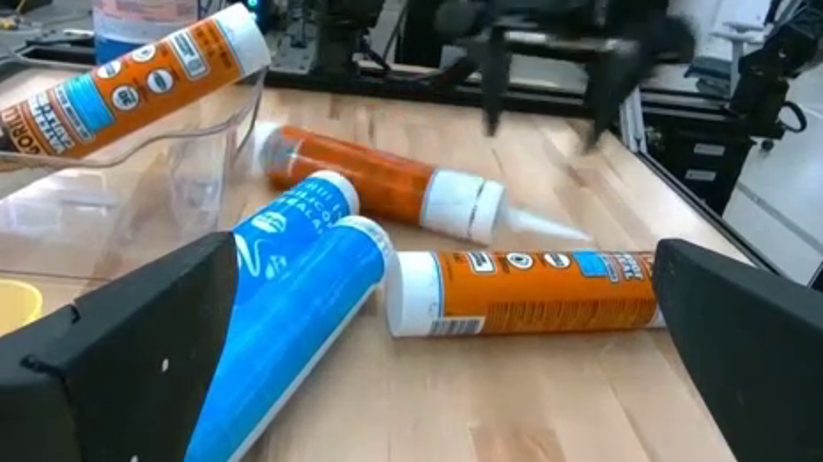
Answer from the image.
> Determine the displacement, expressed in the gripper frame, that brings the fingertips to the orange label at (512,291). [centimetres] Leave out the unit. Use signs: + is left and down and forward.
[-5.1, +12.2, +18.1]
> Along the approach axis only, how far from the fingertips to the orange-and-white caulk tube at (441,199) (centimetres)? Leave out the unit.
29.5
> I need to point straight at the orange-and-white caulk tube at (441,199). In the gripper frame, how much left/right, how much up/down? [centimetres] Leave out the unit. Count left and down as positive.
[-1.8, +11.6]
